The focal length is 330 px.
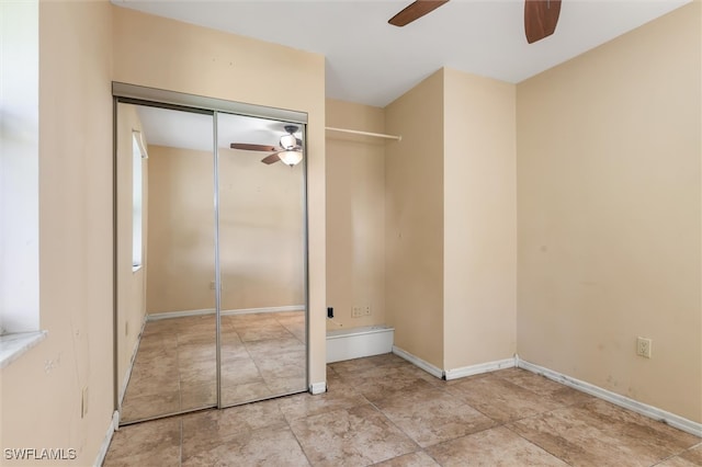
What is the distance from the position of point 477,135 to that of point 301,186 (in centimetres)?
166

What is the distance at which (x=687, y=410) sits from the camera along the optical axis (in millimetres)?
2062

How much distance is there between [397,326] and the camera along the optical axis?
3.48m

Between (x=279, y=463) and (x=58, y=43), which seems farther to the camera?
(x=279, y=463)

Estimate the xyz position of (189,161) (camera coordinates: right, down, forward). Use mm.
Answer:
(-1393, -619, 2865)

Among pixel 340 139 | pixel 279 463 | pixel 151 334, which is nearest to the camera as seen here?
pixel 279 463

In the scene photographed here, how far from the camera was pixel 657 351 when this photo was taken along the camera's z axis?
2197 mm

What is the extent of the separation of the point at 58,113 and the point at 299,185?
61.3 inches

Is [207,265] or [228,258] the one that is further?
[207,265]

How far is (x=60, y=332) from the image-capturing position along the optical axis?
126cm

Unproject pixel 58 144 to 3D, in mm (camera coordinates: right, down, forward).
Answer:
(-1094, -334, 1245)

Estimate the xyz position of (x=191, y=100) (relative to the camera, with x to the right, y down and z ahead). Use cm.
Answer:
(-108, -90, 225)

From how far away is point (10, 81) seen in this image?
1059mm

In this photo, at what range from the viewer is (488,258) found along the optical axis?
305cm

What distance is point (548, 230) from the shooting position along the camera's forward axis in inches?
113

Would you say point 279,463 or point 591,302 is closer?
point 279,463

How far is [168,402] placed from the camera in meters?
2.30

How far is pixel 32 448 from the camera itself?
3.33ft

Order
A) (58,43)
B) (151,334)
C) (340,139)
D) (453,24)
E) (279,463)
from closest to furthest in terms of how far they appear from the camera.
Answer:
(58,43) < (279,463) < (453,24) < (151,334) < (340,139)

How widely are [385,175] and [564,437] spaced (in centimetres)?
270

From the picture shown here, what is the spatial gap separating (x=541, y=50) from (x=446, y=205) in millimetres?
1383

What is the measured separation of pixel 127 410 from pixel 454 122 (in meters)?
3.24

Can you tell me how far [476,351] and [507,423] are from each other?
0.84 metres
